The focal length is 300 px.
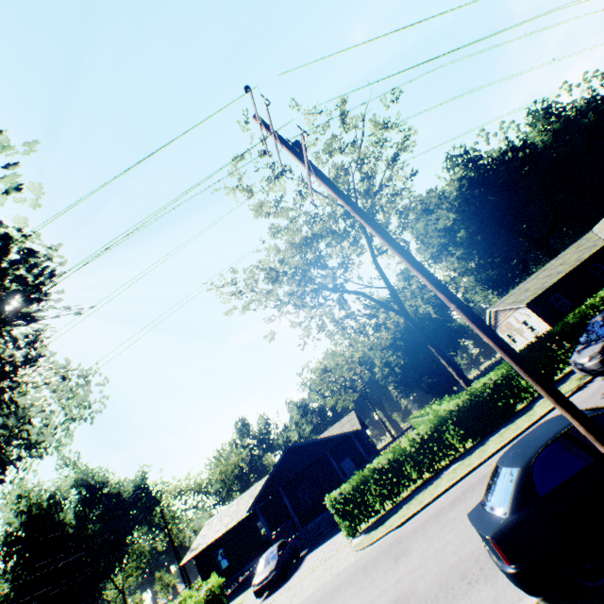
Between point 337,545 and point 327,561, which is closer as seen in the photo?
point 327,561

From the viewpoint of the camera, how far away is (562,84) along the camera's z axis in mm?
65062

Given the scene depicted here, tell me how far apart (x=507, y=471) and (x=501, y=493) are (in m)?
0.38

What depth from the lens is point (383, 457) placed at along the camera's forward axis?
16.8 m

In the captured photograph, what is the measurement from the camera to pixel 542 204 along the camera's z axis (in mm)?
53375

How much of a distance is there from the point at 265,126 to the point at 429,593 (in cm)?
1245

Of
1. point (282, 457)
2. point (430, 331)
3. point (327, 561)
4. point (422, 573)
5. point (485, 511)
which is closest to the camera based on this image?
point (485, 511)

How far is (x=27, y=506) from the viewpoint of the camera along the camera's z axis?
56.2 metres

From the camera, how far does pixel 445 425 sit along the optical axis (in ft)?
54.3

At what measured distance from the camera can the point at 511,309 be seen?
106 ft

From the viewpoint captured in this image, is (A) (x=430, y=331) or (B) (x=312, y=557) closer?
(B) (x=312, y=557)

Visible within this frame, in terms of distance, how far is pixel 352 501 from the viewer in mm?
16000

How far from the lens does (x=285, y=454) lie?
26.2 metres

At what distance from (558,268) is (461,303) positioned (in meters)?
35.6

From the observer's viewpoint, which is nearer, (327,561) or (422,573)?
(422,573)

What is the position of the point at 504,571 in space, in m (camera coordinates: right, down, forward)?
(3.11, 4.14, 4.64)

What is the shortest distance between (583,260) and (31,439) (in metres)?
42.3

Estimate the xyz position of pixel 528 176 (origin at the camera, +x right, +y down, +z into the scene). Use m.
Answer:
(37.94, -20.99, 50.69)

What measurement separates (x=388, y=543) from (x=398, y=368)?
168 ft

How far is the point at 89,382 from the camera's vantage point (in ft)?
58.7

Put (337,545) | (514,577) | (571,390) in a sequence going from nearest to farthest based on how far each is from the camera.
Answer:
(514,577) < (571,390) < (337,545)

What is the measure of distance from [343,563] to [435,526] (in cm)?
544

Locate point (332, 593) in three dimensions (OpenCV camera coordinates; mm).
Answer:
(1102, 10462, 10852)
